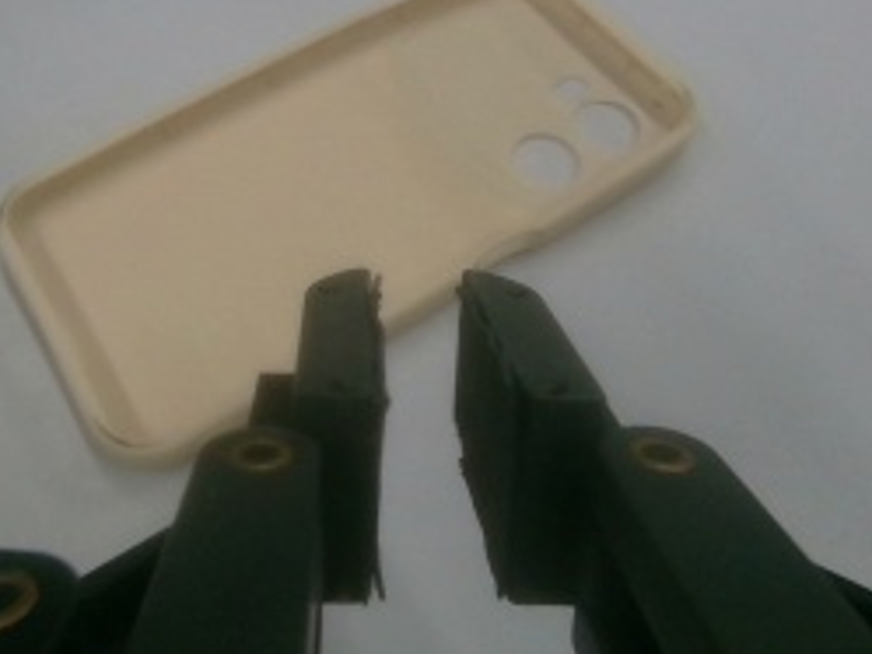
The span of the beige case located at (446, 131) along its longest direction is 16.8 centimeters.
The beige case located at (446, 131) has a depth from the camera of 20.1 centimeters.
